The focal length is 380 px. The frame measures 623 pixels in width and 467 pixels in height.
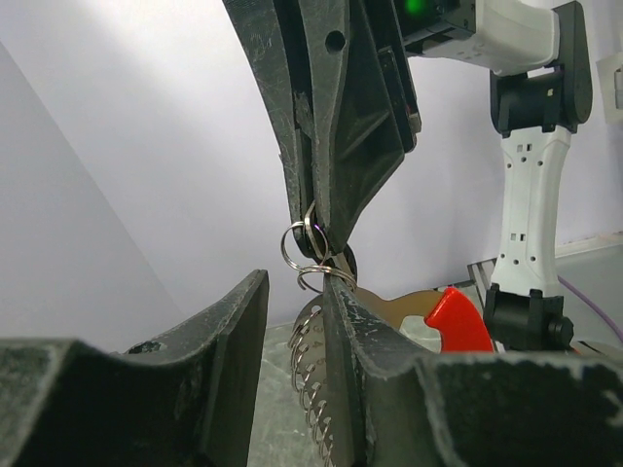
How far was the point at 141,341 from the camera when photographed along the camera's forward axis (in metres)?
0.867

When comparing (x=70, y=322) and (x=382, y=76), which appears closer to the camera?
(x=382, y=76)

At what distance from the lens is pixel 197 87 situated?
70.6 centimetres

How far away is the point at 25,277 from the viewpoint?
2.201 ft

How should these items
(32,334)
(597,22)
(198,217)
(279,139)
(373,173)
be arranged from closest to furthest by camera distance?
(279,139)
(373,173)
(597,22)
(32,334)
(198,217)

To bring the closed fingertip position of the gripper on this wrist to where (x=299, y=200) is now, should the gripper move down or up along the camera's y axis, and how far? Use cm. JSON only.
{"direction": "up", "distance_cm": 3.2}

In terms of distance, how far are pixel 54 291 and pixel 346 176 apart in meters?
0.760

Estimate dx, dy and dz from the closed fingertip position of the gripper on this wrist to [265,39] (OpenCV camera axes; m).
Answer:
(-0.020, -0.100, 0.007)

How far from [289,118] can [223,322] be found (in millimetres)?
90

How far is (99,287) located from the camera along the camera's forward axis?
0.800 meters

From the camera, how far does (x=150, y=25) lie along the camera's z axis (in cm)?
67.0

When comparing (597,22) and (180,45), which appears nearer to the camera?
(597,22)

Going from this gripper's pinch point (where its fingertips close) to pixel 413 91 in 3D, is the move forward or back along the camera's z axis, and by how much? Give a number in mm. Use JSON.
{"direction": "forward", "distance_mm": 36}

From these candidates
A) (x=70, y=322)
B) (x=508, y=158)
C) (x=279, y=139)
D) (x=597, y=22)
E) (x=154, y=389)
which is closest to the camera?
(x=154, y=389)

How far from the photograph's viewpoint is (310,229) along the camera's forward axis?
135mm

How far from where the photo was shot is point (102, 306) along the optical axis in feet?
2.612

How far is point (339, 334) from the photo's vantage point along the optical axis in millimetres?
86

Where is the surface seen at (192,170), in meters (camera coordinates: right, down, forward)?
(-0.246, -0.136, 0.790)

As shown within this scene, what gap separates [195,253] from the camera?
893 mm

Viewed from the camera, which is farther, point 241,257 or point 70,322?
point 241,257

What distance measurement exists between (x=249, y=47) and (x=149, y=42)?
64.6cm

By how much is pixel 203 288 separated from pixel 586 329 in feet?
2.526

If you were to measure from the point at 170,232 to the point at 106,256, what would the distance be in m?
0.145

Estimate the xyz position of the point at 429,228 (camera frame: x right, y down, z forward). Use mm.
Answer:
(234, -16, 750)

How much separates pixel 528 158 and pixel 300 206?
15.32 inches

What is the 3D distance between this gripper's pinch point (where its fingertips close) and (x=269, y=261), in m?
0.720

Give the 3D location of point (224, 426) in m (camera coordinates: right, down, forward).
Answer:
(-0.017, 0.039, 0.077)
